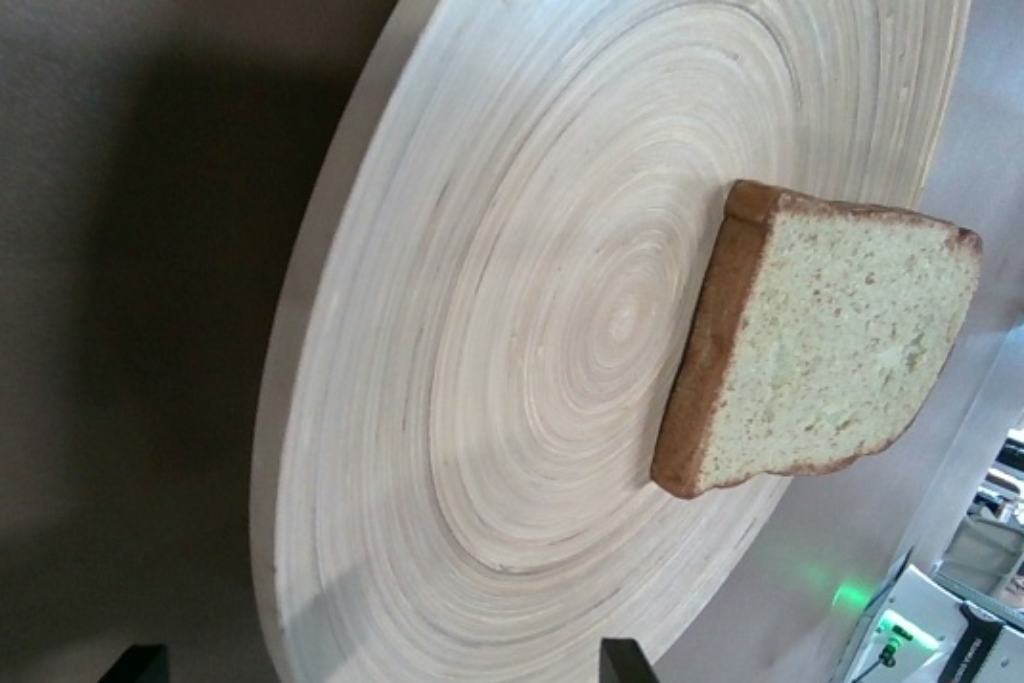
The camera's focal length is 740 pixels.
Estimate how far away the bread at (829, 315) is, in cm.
28.4
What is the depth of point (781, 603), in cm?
64.5
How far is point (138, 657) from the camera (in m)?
0.14
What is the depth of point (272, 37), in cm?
13.2
